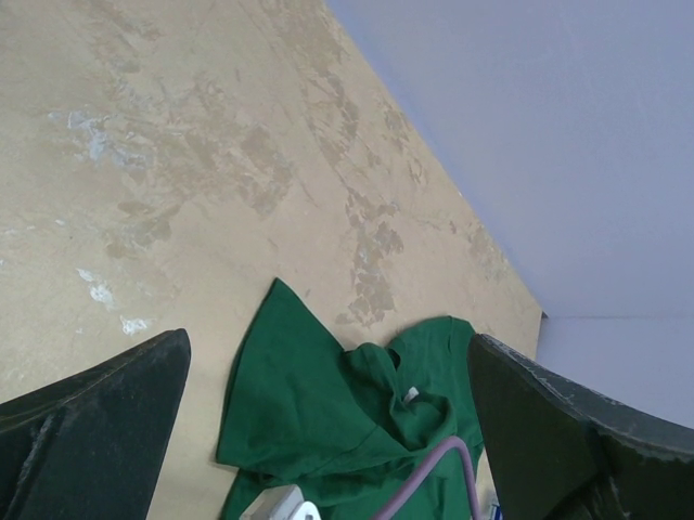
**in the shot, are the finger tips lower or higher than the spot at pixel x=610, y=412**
higher

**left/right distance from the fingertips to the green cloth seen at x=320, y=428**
left by 21 millimetres

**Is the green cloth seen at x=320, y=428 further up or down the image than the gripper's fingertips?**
down

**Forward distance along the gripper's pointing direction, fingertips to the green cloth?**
96 millimetres

